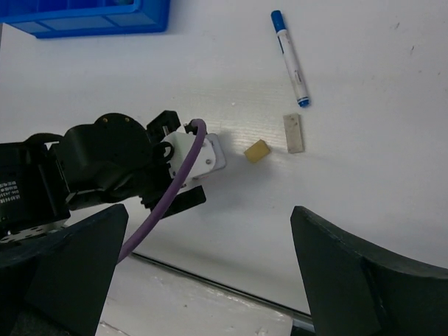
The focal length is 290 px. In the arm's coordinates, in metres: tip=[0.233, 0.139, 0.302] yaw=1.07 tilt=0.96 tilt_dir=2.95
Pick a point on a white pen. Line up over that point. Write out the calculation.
White pen: at (291, 62)
Where the gripper would land: (297, 192)
Offset right in the picture ≈ -0.005 m
Offset up in the picture ≈ 0.180 m
Picture right, in the arm's axes = (cos(yaw), sin(yaw)) = (cos(1.07), sin(1.07)) = (0.480, 0.877)
Picture up, in the arm's axes = (-sin(yaw), cos(yaw)) = (-0.877, 0.480)
Move = offset right × picture right + offset up × picture up = -0.005 × (0.480, 0.877) + 0.180 × (-0.877, 0.480) = (-0.160, 0.082) m
Goal = tip + move = (0.233, 0.139) + (-0.160, 0.082) = (0.073, 0.221) m
Distance to move = √((-0.160)² + 0.082²) = 0.180 m
Lined up to begin with (within 0.02 m)? 0.180 ≥ 0.02, so no
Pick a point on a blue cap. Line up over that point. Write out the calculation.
Blue cap: at (276, 16)
Where the gripper would land: (297, 192)
Offset right in the picture ≈ -0.024 m
Offset up in the picture ≈ 0.248 m
Picture right, in the arm's axes = (cos(yaw), sin(yaw)) = (cos(1.07), sin(1.07)) = (0.480, 0.877)
Picture up, in the arm's axes = (-sin(yaw), cos(yaw)) = (-0.877, 0.480)
Move = offset right × picture right + offset up × picture up = -0.024 × (0.480, 0.877) + 0.248 × (-0.877, 0.480) = (-0.229, 0.098) m
Goal = tip + move = (0.233, 0.139) + (-0.229, 0.098) = (0.004, 0.237) m
Distance to move = √((-0.229)² + 0.098²) = 0.249 m
Lined up to begin with (within 0.02 m)? 0.249 ≥ 0.02, so no
